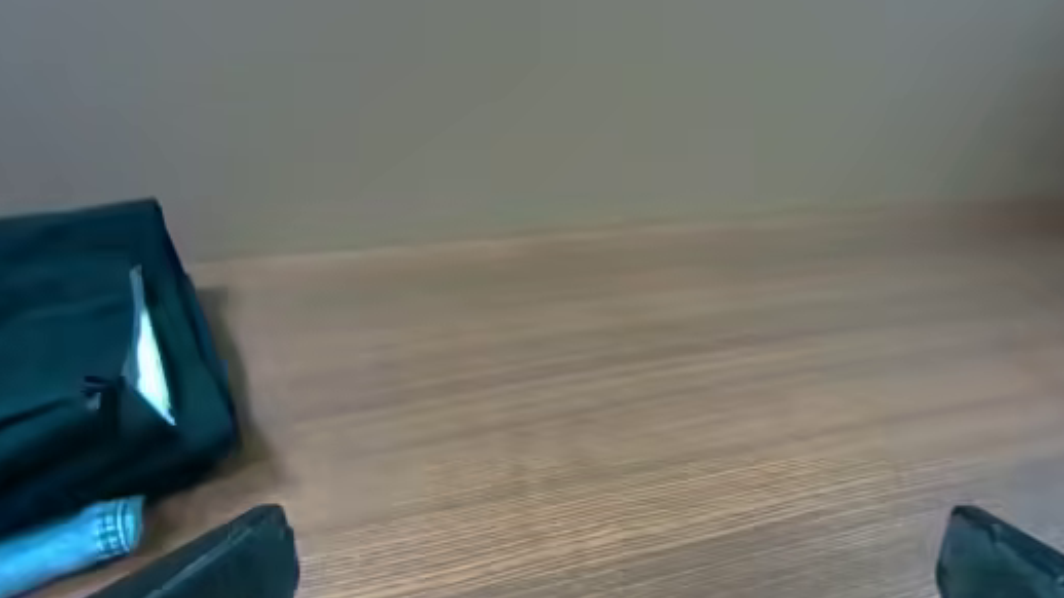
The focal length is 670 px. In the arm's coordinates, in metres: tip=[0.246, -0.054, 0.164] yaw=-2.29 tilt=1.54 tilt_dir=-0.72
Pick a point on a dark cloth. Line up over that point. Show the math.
Dark cloth: at (72, 444)
Going straight down, the gripper lands: below the image
Error right in the image ≈ -0.221 m
Error up in the image ≈ 0.144 m
Image right, in the arm's axes = (cos(yaw), sin(yaw)) = (cos(-2.29), sin(-2.29)) = (-0.659, -0.752)
Image up, in the arm's axes = (-sin(yaw), cos(yaw)) = (0.752, -0.659)
Move = error right · image right + error up · image up = -0.221 · (-0.659, -0.752) + 0.144 · (0.752, -0.659) = (0.254, 0.071) m
New position = tip + move = (0.246, -0.054) + (0.254, 0.071) = (0.500, 0.017) m
Distance to move = √(0.254² + 0.071²) = 0.264 m
Already lined up (within 0.02 m)? 0.264 ≥ 0.02, so no
